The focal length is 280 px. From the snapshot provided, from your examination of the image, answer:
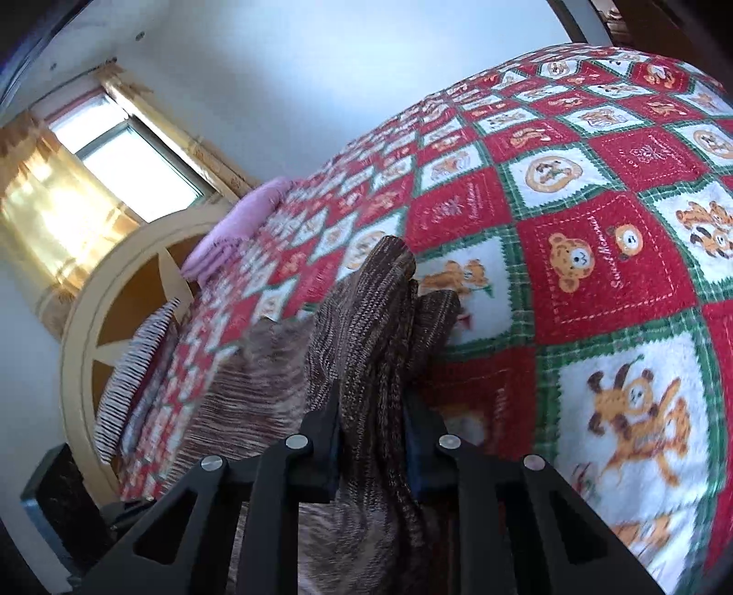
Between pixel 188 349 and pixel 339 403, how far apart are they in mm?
742

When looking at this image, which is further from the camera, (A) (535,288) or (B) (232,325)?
(B) (232,325)

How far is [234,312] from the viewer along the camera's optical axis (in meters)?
0.48

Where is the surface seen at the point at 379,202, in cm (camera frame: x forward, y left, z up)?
(34.3, -1.3, 14.6)

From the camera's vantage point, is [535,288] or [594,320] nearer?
[594,320]

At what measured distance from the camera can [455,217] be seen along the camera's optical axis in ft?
0.69

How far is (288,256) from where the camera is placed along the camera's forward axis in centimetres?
48.4

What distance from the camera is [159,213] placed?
1.22 meters

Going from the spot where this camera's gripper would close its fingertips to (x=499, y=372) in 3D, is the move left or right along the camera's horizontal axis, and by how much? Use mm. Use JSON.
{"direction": "right", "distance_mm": 61}

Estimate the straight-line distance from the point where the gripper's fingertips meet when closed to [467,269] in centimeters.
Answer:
10.0

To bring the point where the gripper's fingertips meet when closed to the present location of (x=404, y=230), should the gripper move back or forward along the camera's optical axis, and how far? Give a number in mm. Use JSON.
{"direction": "forward", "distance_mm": 122}

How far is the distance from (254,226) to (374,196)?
31.25 inches

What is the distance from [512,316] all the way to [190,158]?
1.91 metres

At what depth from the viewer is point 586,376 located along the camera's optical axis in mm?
91

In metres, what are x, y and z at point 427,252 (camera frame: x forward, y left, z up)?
(0.209, -0.044, 0.048)

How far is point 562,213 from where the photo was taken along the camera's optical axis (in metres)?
0.14

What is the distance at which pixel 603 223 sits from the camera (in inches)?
4.62

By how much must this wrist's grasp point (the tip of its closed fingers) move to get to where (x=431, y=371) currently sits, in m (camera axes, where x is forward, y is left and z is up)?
(0.019, -0.033, 0.006)

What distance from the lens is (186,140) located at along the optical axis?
1225mm

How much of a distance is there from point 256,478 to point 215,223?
5.574 feet

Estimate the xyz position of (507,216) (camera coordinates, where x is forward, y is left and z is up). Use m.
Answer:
(0.173, -0.098, 0.070)

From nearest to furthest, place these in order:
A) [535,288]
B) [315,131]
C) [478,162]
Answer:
[535,288], [478,162], [315,131]

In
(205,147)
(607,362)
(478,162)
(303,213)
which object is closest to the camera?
(607,362)

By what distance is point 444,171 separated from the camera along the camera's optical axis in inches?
10.82

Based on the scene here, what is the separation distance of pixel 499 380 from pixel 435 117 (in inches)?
23.33

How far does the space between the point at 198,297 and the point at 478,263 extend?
4.306 ft

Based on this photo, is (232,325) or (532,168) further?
(232,325)
